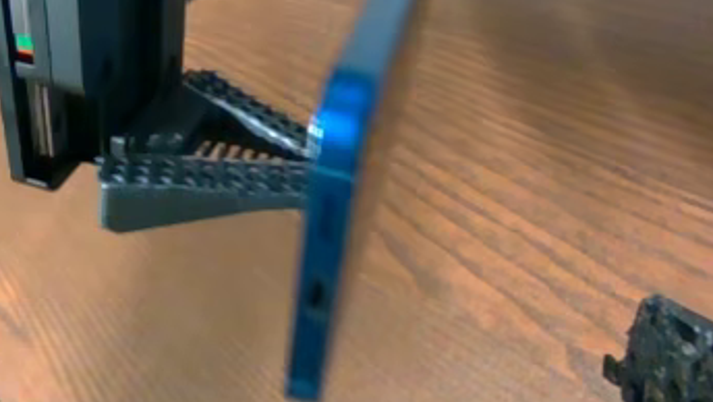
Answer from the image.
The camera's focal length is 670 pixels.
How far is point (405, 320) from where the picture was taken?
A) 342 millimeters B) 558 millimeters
A
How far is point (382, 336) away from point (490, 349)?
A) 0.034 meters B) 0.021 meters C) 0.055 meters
C
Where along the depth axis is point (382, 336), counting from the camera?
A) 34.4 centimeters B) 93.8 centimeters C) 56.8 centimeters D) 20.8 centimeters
A
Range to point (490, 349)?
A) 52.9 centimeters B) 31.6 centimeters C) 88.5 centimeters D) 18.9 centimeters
B
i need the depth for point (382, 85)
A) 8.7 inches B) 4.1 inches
B
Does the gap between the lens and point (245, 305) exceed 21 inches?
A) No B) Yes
A
